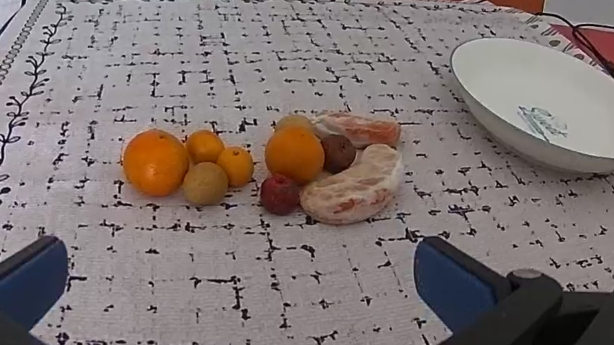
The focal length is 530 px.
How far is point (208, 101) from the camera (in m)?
0.404
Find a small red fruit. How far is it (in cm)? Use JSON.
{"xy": [281, 195], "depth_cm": 30.7}
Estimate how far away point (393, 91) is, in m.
0.444
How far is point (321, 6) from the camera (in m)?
0.609
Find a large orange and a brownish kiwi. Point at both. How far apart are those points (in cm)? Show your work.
Large orange: at (155, 163), depth: about 30.7 cm
Brownish kiwi: at (205, 182), depth: about 30.7 cm
Gap across the image: about 3.1 cm
Depth gap = 30.7 - 30.7 = 0.0 cm
Straight-line distance = sqrt(gap across the image^2 + depth gap^2) = sqrt(3.1^2 + 0.0^2) = 3.1 cm
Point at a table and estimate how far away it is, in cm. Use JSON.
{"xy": [178, 67], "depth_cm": 45.3}
